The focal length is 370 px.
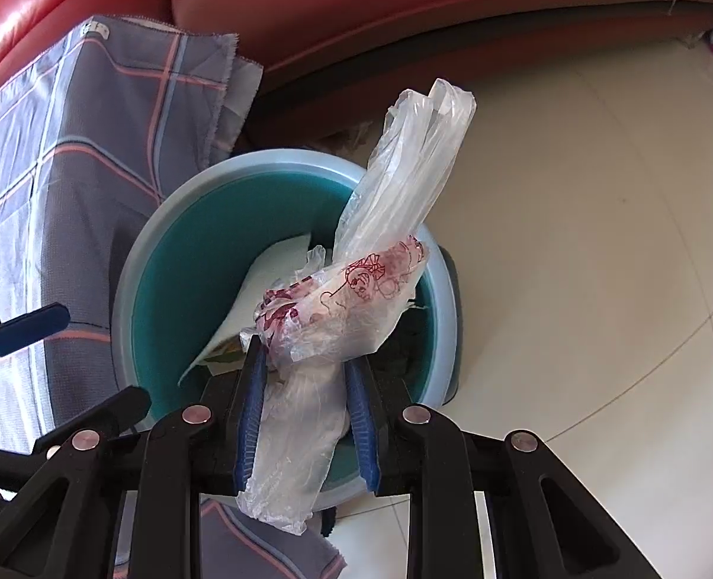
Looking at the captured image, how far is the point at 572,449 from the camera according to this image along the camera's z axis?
542 millimetres

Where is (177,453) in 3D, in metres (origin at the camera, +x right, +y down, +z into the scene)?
(-0.034, 0.034, 0.061)

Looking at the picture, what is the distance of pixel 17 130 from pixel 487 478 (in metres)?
0.458

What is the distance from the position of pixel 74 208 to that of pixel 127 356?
4.57 inches

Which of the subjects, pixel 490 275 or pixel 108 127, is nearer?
pixel 108 127

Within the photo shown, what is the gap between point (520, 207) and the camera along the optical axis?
63.6cm

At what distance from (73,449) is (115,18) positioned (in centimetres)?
46.8

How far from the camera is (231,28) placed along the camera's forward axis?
31.1 centimetres

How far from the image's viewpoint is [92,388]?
183mm

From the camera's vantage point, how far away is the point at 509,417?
57.5cm

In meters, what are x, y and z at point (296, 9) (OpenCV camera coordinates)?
(-0.055, -0.312, 0.316)

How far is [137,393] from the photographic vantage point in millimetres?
124

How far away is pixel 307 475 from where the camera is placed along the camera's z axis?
97mm

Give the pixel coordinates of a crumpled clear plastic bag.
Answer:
[372, 274]

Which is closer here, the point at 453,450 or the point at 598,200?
the point at 453,450

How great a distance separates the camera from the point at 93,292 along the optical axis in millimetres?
206

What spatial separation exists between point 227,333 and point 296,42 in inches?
12.85

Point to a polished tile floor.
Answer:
(579, 257)

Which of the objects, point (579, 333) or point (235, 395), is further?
point (579, 333)
